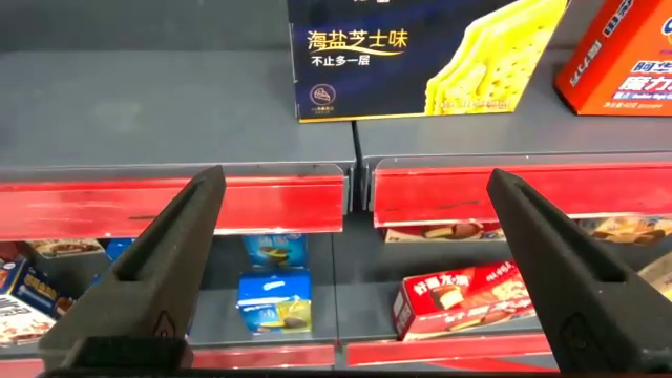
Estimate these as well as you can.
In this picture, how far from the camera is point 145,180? 218 millimeters.
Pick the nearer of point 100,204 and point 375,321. Point 100,204.
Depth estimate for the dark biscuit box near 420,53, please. 210 millimeters.
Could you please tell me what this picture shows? It shows a gripper's two dark fingers in front of grey store shelves holding boxed and packaged snacks.
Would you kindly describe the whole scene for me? Grey shelves with red strips along their front edges hold packaged food. A dark box with a yellow cracker picture and part of an orange-red box are on the upper shelf, while blue, red and other packages sit lower down. Two black gripper fingers reach in from the left and right, with nothing held between them.
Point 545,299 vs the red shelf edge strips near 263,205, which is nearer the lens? Point 545,299.
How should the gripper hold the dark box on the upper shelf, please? Gently by its sides, without crushing it.
